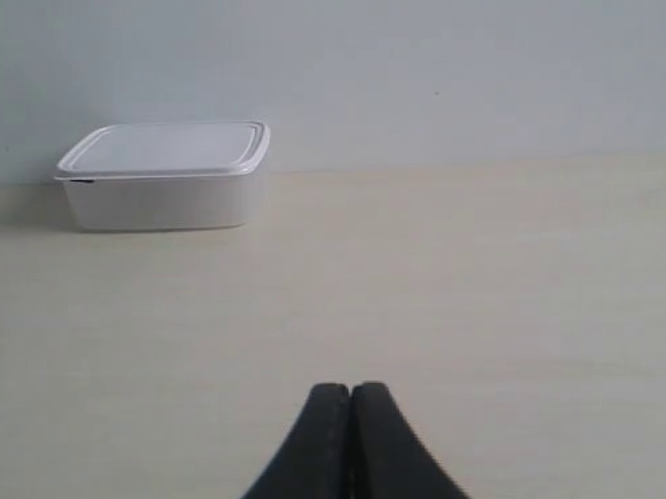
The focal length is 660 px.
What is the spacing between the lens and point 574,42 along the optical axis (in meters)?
0.682

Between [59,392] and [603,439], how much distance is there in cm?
34.1

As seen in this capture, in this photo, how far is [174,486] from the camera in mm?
366

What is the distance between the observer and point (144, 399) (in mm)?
430

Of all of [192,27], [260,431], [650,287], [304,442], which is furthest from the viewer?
[192,27]

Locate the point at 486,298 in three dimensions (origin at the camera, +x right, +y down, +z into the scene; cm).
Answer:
(11.9, 3.8, 50.7)

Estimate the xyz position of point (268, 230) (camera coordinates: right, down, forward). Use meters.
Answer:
(-0.061, -0.019, 0.630)

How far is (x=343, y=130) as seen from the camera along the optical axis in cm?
73.9

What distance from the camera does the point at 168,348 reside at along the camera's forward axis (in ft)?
1.560

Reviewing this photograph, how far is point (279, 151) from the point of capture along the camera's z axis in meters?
0.753

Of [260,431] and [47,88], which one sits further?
[47,88]

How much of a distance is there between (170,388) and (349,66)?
1.346 ft

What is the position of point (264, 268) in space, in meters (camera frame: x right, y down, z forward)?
(-0.058, 0.017, 0.565)

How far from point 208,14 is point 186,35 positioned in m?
0.033

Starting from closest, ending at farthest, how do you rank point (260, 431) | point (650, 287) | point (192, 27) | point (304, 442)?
point (304, 442) < point (260, 431) < point (650, 287) < point (192, 27)

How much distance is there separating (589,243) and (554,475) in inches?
10.69

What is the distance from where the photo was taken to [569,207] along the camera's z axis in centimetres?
63.6

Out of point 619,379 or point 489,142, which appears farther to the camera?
point 489,142

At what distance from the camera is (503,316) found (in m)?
0.484

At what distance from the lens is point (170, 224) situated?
2.076 feet

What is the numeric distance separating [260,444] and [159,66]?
46.5 centimetres

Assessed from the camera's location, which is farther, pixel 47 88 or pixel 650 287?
pixel 47 88

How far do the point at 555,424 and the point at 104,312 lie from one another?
0.342 meters
